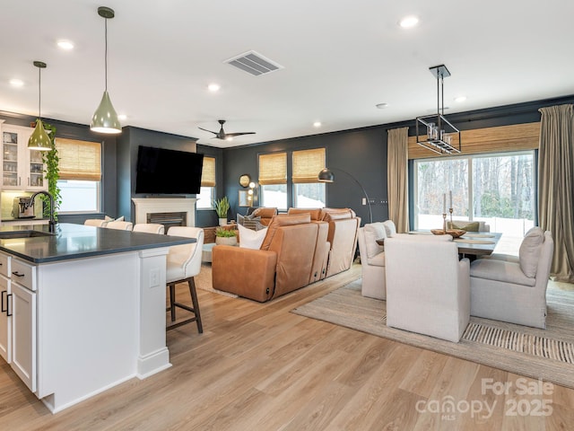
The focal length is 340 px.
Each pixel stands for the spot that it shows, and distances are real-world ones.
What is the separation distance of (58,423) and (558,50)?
16.4 feet

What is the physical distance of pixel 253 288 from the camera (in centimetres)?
383

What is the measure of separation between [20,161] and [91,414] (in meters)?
5.12

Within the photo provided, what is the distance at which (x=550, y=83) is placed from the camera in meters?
4.22

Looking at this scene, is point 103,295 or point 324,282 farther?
point 324,282

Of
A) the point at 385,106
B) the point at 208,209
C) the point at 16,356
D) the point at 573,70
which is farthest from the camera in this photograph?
the point at 208,209

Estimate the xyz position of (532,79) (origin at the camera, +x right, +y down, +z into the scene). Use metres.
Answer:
(3.00, -1.66, 4.11)

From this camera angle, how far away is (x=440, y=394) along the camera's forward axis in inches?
80.7

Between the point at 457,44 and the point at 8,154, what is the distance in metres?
6.39

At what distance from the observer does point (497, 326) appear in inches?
122

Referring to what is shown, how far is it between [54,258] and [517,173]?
239 inches

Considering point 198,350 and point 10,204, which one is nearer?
point 198,350

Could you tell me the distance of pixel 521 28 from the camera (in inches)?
113

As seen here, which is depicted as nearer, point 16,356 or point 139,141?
point 16,356

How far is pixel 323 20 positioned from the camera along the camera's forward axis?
275 cm

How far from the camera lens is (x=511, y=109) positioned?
17.0 feet

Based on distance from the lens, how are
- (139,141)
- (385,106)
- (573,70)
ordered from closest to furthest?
(573,70), (385,106), (139,141)

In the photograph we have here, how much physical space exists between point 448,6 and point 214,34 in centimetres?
191

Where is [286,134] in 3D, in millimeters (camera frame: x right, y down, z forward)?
(-10, -1812, 7500)

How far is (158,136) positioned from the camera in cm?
714

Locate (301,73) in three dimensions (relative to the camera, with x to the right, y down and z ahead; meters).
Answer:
(0.17, -1.65, 3.89)

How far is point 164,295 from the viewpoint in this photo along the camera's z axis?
93.4 inches

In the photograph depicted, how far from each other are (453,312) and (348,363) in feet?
3.30
